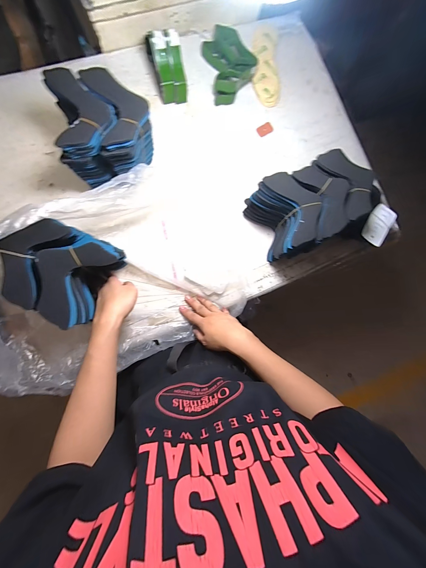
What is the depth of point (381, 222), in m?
0.56
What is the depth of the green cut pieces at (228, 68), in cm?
62.4
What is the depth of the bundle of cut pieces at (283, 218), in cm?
53.8
